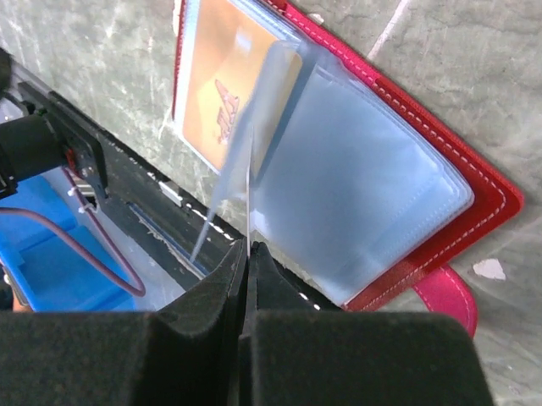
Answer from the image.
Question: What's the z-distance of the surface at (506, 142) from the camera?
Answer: 10.5 centimeters

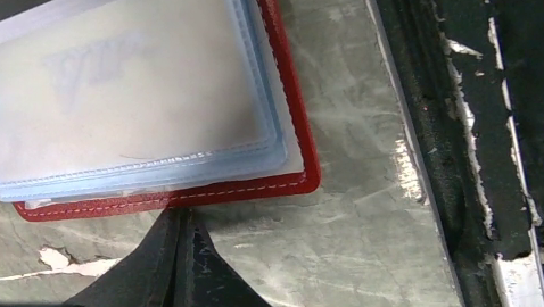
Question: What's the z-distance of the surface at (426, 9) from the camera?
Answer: 10.8 centimeters

